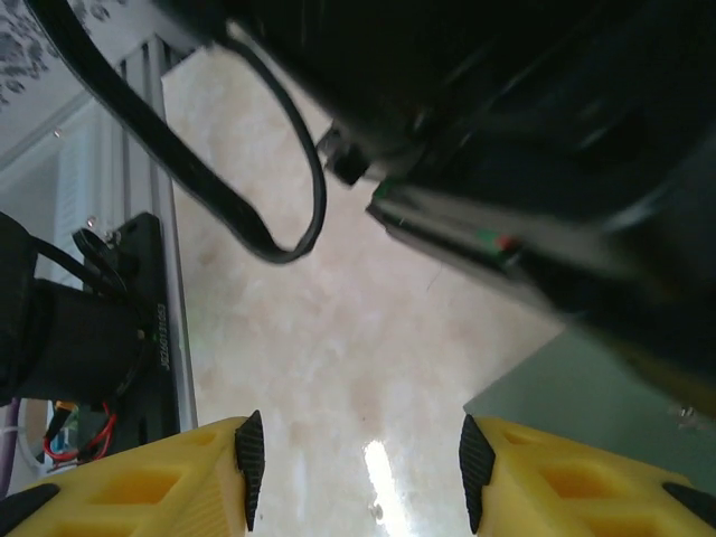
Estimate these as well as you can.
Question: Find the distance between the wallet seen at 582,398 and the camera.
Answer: approximately 16.3 centimeters

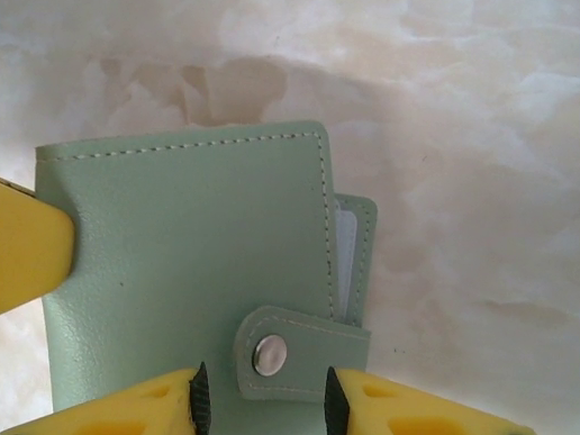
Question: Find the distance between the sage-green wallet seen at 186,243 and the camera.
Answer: approximately 9.6 centimeters

